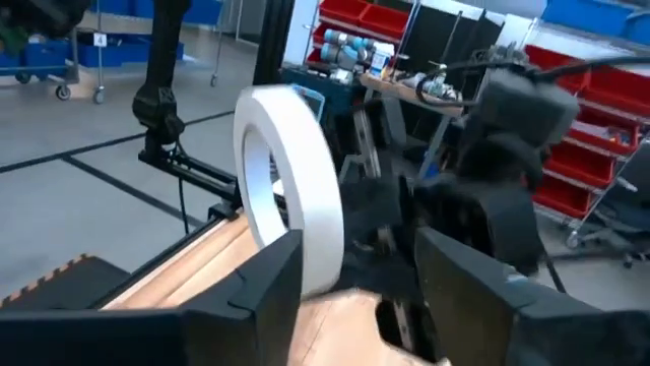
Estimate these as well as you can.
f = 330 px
real distance pixel (125, 200) to pixel (397, 19): 3.64 m
depth offset pixel (397, 19) relative to pixel (518, 15): 0.57 m
range offset pixel (535, 44) behind pixel (125, 200): 1.40 m
